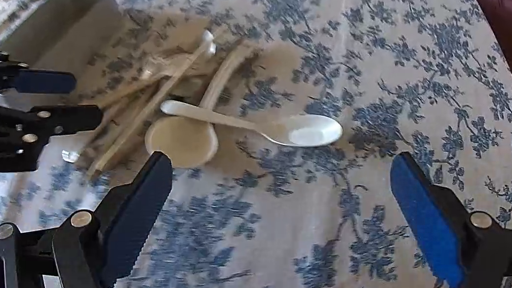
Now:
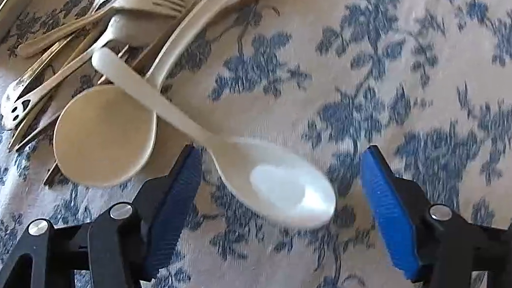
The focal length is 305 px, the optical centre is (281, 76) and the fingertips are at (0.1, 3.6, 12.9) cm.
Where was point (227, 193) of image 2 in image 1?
[270, 157]
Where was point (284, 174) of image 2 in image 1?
[308, 130]
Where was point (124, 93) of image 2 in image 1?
[189, 119]
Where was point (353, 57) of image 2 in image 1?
[313, 81]
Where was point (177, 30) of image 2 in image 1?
[211, 83]
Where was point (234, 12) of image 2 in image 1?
[239, 72]
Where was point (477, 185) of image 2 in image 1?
[409, 124]
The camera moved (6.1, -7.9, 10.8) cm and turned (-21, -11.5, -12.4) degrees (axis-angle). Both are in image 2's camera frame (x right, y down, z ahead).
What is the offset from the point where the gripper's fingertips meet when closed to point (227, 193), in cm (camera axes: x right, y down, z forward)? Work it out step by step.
Same point in image 1: (270, 157)
Lens distortion: small
Corrected for the turn = (270, 157) rotated by (21, 11.5, 12.4) degrees = (326, 46)
Parallax in y = 46 − 193 = -147 px
Pixels from centre = 46 − 76 = -30 px
Depth = (focal length × move down − pixels from centre × move ahead) ÷ parallax = (305 × (-7.9) − (-30) × 10.8) ÷ (-147) = (-2409.5 − (-324)) ÷ (-147) = -2085.5 ÷ (-147) = 14.2 cm
Right of the camera ≈ -2.7 cm
Down from the camera ≈ 5.8 cm
From the fingertips = (right, down, depth) − fingertips = (-2.7, 5.8, 14.2) − (0.1, 3.6, 12.9) = (-2.8, 2.2, 1.3) cm
Between the fingers? no
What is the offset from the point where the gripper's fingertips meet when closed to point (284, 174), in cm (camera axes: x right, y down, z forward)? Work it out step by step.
Same point in image 1: (308, 130)
Lens distortion: small
Corrected for the turn = (308, 130) rotated by (21, 11.5, 12.4) degrees = (371, 29)
Parallax in y = 29 − 174 = -145 px
Pixels from centre = 29 − 76 = -47 px
Depth = (focal length × move down − pixels from centre × move ahead) ÷ parallax = (305 × (-7.9) − (-47) × 10.8) ÷ (-145) = (-2409.5 − (-507.6)) ÷ (-145) = -1901.9 ÷ (-145) = 13.1 cm
Right of the camera = (x − centre x) × depth ÷ focal length = (284 − 281) × 13.1 ÷ 305 = 0.1 cm
Down from the camera = (y − centre y) × depth ÷ focal length = (174 − 76) × 13.1 ÷ 305 = 4.2 cm
From the fingertips = (right, down, depth) − fingertips = (0.1, 4.2, 13.1) − (0.1, 3.6, 12.9) = (0.0, 0.6, 0.2) cm
Between the fingers? yes
